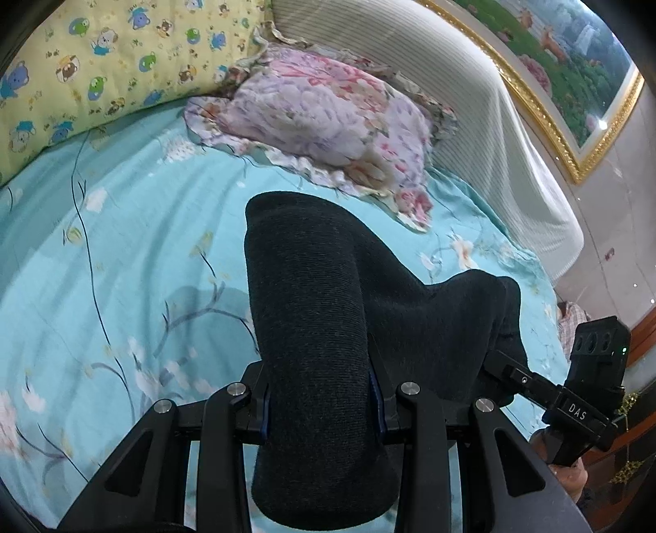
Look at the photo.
For the bed at x=123, y=246 and the spot at pixel x=291, y=401, which is farther from the camera? Reply in plain English.

That's the bed at x=123, y=246.

Range to the spot at pixel x=141, y=354? Round it. Reply in plain English.

Around 5 inches.

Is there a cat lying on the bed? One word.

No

Please estimate how far the bed at x=123, y=246 lies from the spot at pixel x=141, y=354. Round it. Reply in plain English.

Around 4 inches.

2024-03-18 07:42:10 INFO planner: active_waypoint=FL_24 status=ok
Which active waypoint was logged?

FL_24

Distance of the spot at pixel x=196, y=194 from the lens? Round it. Reply in plain English.

That's 9 inches.

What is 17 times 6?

17 times 6 is 102.

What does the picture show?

A black gripper is around a piece of dark cloth over a bed with patterned pillows, with a gold-framed picture and another hand-held device nearby.

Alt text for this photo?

A gripper holds black ribbed fabric above a bed with a light blue floral sheet.

